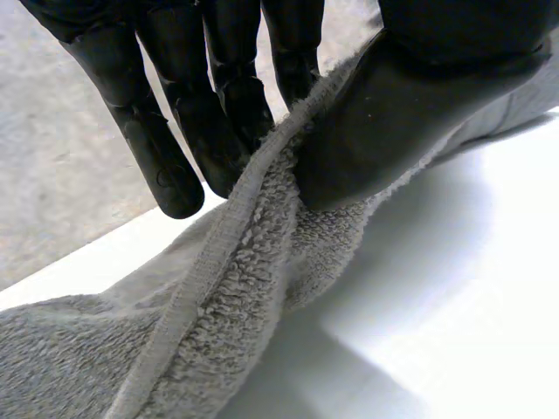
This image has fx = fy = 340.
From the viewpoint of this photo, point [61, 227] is 21.6 inches away.
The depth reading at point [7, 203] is 20.0 inches.
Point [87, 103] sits 21.4 inches from the camera.
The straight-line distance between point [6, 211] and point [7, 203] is 0.5 inches.
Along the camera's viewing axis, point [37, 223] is 20.9 inches out.
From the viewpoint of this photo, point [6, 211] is 20.0 inches away.
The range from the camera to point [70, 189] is 21.6 inches.
